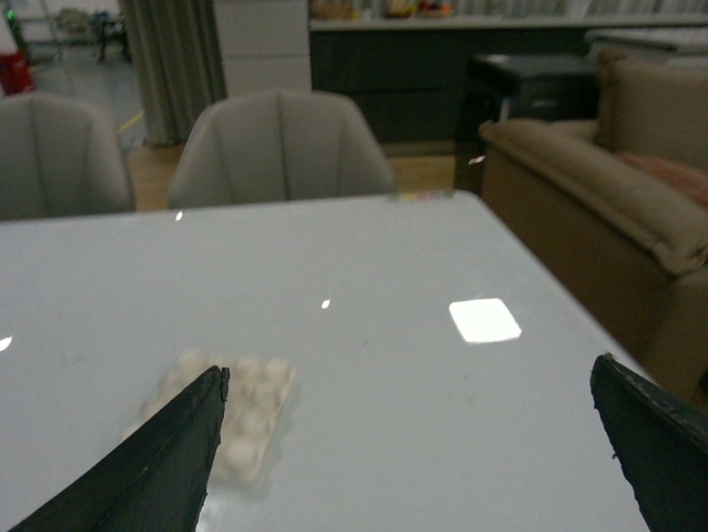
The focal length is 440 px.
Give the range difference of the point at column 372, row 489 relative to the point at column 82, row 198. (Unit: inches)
-22.0 inches
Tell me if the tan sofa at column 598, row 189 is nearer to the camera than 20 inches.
no
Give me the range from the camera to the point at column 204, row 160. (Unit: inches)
35.0 inches
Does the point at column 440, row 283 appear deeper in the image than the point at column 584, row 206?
no
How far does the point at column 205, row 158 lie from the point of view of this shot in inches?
35.1 inches
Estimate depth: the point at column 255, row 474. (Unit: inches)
14.9 inches
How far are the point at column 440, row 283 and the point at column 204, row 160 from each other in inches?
21.7 inches
